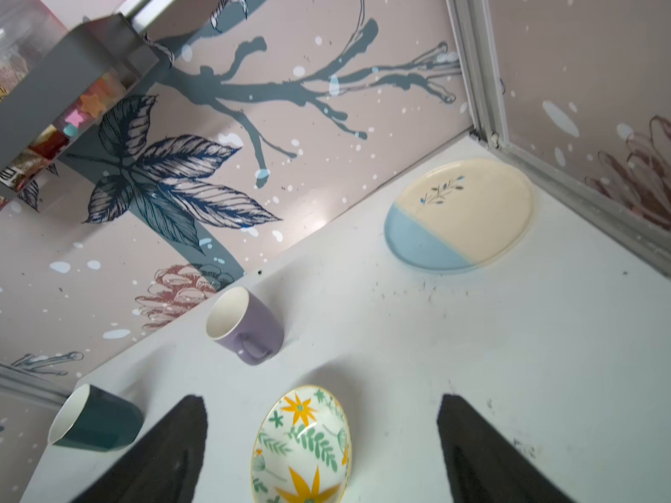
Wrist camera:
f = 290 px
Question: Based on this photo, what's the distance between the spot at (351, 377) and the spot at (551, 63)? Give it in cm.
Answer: About 45.5 cm, straight-line.

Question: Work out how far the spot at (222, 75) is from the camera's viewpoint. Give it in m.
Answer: 0.466 m.

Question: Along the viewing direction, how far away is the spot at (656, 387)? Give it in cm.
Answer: 25.1 cm.

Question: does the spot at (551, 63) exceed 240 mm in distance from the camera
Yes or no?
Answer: Yes.

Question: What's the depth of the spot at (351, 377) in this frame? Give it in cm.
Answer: Estimated at 37.7 cm.

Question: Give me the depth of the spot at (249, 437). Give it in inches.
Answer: About 15.5 in from the camera.

